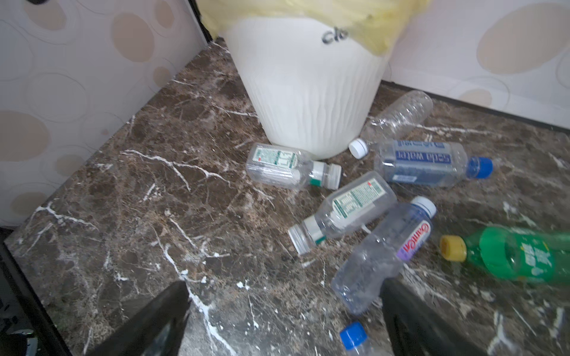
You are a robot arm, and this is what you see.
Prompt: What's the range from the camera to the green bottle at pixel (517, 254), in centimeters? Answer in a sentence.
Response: Seen from the camera, the green bottle at pixel (517, 254) lies at a depth of 23.6 cm.

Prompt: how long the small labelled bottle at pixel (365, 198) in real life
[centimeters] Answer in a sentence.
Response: The physical length of the small labelled bottle at pixel (365, 198) comes to roughly 16.0 cm.

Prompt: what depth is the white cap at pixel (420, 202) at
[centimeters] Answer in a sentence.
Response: The camera sees the white cap at pixel (420, 202) at a depth of 29.3 cm.

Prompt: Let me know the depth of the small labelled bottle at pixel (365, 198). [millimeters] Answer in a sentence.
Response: The camera sees the small labelled bottle at pixel (365, 198) at a depth of 288 mm.

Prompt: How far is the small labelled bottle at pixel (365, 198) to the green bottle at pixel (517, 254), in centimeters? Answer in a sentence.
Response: distance from the small labelled bottle at pixel (365, 198) to the green bottle at pixel (517, 254) is roughly 17.7 cm

